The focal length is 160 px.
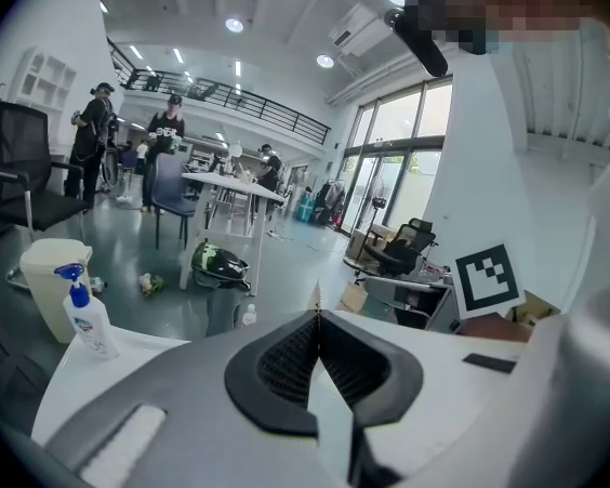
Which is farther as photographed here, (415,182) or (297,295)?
(415,182)

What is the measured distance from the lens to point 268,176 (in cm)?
294.5

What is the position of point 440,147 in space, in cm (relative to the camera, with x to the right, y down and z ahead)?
(246.1, -171.8, 213.0)

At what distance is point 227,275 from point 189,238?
368mm

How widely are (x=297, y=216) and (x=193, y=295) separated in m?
4.00

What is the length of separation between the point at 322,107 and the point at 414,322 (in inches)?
280.74

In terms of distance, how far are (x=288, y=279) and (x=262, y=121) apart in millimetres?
5341

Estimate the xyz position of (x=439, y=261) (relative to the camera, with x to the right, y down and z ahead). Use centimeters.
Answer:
(194.7, 28.6, 196.6)

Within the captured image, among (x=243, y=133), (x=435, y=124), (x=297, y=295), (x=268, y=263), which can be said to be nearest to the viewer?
(x=297, y=295)

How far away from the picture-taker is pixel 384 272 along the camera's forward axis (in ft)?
5.97

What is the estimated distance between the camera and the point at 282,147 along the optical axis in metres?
5.91

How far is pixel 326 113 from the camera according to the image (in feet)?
16.79

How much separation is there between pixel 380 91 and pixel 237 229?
518.3 centimetres

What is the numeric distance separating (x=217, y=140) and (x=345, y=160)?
564.4cm

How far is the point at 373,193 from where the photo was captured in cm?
364.9

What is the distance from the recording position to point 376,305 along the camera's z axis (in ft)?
5.04

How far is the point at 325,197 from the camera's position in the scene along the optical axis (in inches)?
179.97

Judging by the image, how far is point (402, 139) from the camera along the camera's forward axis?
2.85 meters

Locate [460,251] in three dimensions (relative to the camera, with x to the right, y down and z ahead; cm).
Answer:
(210.1, 14.4, 171.1)

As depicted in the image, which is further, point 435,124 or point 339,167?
point 339,167

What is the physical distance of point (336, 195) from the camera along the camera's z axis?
434.5 centimetres

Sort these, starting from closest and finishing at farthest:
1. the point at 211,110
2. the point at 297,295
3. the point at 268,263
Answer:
the point at 297,295 < the point at 268,263 < the point at 211,110

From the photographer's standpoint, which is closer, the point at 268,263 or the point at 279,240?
the point at 268,263
